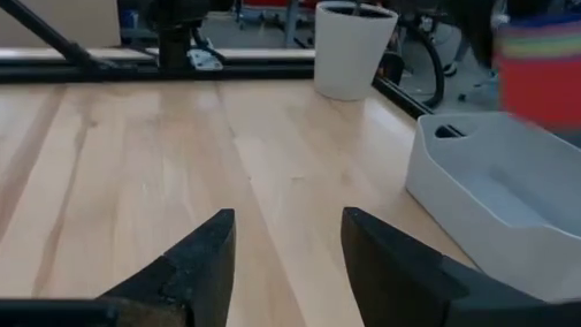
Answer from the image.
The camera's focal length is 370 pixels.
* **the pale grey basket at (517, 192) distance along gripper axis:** 29 centimetres.
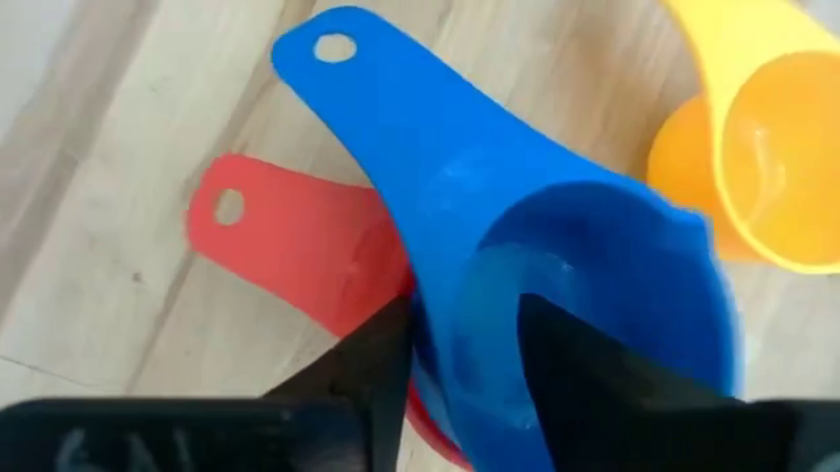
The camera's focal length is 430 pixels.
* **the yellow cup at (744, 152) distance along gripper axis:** 9 centimetres.
